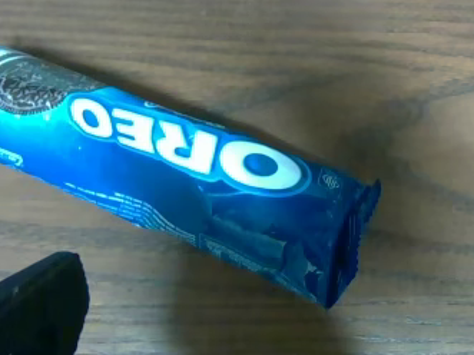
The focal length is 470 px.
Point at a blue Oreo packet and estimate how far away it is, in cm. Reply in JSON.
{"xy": [133, 149], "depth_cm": 16.4}
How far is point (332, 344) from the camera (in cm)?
17.8
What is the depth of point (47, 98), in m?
0.170
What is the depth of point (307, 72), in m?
0.217
